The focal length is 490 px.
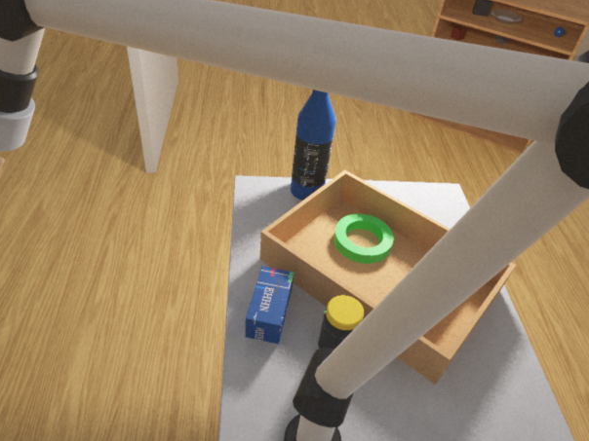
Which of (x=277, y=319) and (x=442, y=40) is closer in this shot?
(x=442, y=40)

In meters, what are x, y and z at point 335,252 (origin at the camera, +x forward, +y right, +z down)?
(0.963, 0.081, 0.063)

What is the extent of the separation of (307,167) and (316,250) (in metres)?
0.174

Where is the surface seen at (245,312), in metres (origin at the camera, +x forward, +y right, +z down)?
(0.846, -0.085, 0.160)

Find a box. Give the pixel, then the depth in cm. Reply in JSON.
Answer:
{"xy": [269, 305], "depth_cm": 79.6}

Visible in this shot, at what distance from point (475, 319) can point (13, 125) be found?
0.692 m

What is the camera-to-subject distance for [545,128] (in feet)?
0.886

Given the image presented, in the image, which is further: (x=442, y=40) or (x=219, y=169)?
(x=219, y=169)

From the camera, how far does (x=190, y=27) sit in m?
0.353

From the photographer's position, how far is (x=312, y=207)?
0.989 meters

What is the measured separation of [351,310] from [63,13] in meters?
0.532

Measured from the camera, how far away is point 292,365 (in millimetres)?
781

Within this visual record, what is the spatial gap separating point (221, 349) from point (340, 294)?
81.8 centimetres

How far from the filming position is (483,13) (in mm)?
2325

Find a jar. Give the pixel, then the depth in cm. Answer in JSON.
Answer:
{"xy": [339, 320], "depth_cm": 72.6}

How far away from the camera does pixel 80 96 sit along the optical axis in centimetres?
250.7

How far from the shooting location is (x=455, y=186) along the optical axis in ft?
3.791

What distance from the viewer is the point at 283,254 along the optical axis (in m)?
0.876

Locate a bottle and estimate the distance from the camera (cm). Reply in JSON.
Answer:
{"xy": [312, 145], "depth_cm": 97.1}

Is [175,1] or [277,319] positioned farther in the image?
[277,319]
